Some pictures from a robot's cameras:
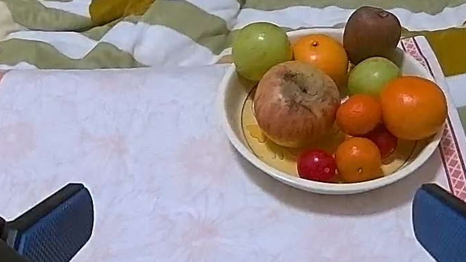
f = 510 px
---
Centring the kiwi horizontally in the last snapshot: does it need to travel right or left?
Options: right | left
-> left
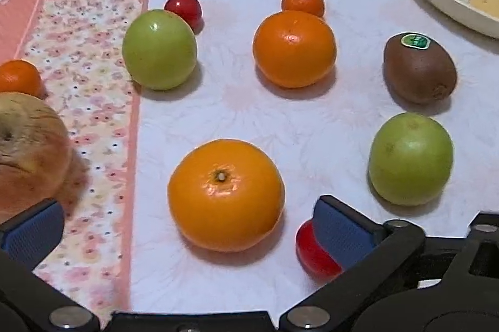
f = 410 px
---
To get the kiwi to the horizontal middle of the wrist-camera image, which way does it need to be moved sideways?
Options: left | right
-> left
